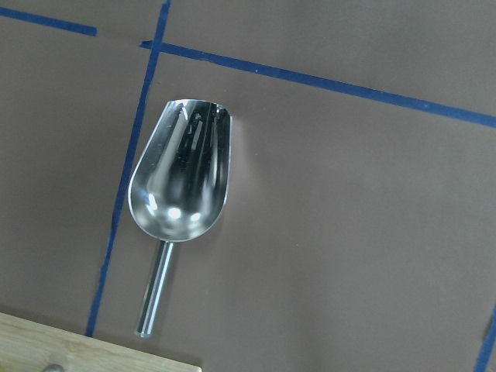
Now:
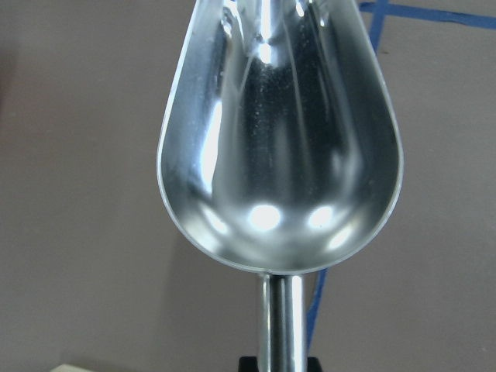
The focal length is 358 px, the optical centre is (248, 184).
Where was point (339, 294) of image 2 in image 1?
[123, 256]
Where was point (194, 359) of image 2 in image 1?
[34, 296]
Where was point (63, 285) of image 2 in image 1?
out of view
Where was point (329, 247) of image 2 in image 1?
moved
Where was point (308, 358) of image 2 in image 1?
on the gripper
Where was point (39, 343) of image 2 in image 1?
out of view
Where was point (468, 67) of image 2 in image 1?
[212, 96]
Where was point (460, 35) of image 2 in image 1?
[209, 70]
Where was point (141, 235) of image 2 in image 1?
out of view
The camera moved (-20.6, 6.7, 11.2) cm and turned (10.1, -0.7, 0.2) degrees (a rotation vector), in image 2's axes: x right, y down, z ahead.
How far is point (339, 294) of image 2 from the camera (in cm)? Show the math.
Match in image 1: (123, 256)
Lens distortion: small
With the camera's turn undone = (123, 256) rotated by (-10.1, 0.7, -0.2) degrees = (122, 325)
Shift in x = 122 - 339 = -217 px
Pixels from centre = 122 - 248 = -126 px
Depth = (focal length * move right - pixels from centre * move ahead) / shift = (358 * (-20.6) - (-126) * 11.2) / (-217) = (-7374.8 - (-1411.2)) / (-217) = -5963.6 / (-217) = 27.5 cm
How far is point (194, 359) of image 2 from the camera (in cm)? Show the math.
Match in image 1: (34, 296)
Lens distortion: small
With the camera's turn undone = (34, 296) rotated by (-10.1, 0.7, -0.2) degrees = (25, 370)
Shift in x = 25 - 194 = -169 px
Pixels from centre = 25 - 248 = -223 px
Depth = (focal length * move right - pixels from centre * move ahead) / shift = (358 * (-20.6) - (-223) * 11.2) / (-169) = (-7374.8 - (-2497.6)) / (-169) = -4877.2 / (-169) = 28.9 cm
